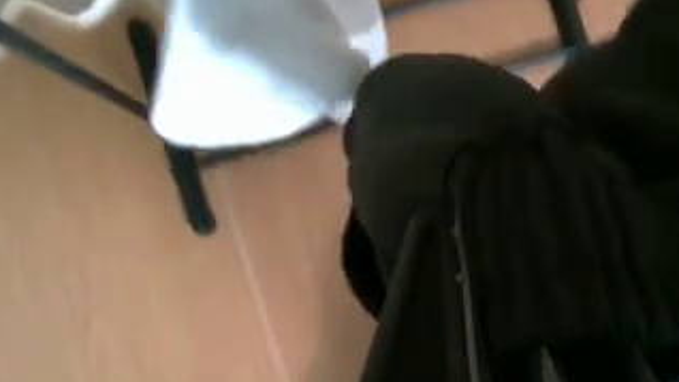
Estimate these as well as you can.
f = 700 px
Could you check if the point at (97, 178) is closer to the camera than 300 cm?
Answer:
Yes
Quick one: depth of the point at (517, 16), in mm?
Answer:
1249 mm
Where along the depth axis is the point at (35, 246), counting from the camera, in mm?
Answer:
1323 mm
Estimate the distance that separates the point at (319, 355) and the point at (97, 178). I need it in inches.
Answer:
20.1 in
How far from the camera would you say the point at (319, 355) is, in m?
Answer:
1.244 m
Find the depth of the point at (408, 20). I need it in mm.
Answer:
1269 mm
